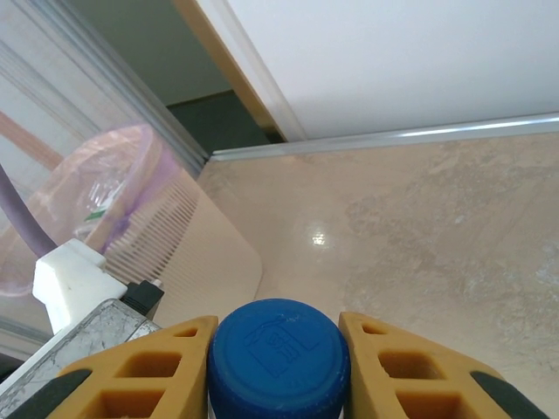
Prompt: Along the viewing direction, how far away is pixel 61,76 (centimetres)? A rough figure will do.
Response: That's 70 cm.

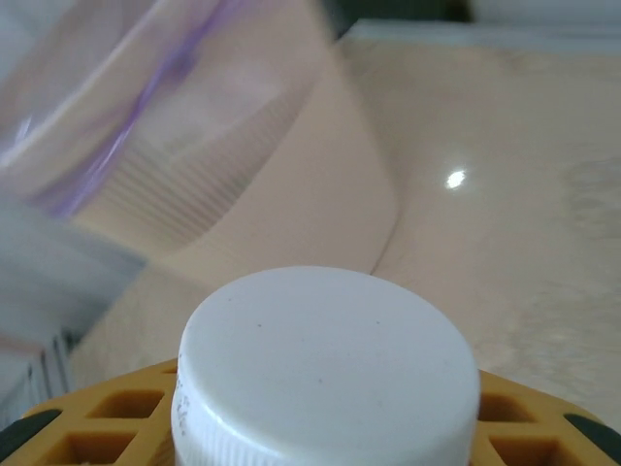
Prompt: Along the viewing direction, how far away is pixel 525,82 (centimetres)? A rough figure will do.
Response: That's 42 cm.

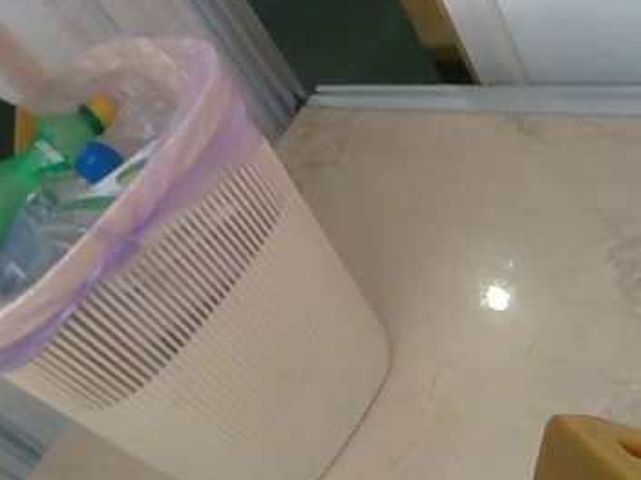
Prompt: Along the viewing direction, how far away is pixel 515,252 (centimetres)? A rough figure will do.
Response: That's 62 cm.

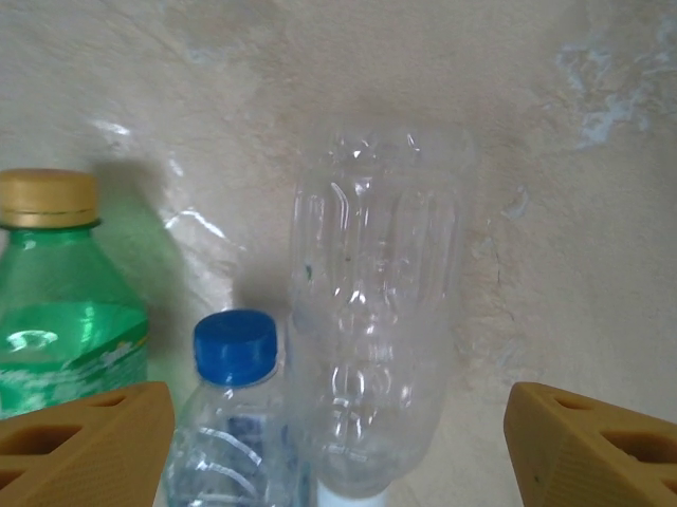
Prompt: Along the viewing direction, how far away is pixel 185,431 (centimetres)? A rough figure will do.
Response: That's 16 cm.

